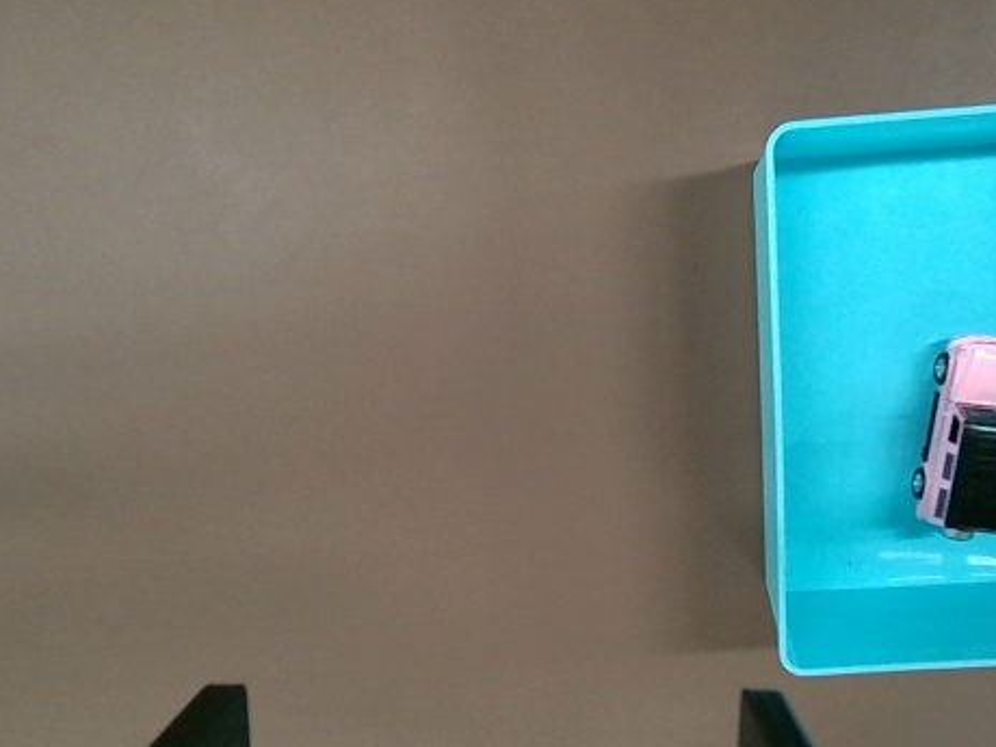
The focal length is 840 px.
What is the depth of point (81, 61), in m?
0.55
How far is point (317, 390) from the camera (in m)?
0.58
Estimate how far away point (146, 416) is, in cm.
59.0
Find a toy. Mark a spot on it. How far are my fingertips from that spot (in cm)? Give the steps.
Where the fingertips would meet: at (502, 709), depth ≈ 16.4 cm
Toy: at (968, 477), depth ≈ 52.1 cm
Forward = object depth − fingertip depth = 52.1 − 16.4 = 35.7 cm
Right of the fingertips ≈ 26.8 cm
Down from the fingertips ≈ -1.4 cm
Distance = √(forward² + right² + down²) = √(35.7² + 26.8² + (-1.4)²) = 44.7 cm
